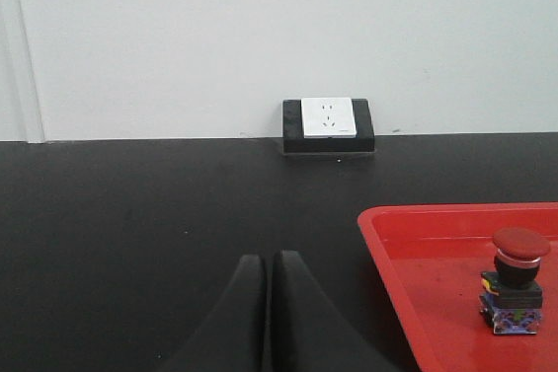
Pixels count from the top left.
the red mushroom cap width, estimated: 39 millimeters.
the red mushroom cap depth estimate: 358 millimeters.
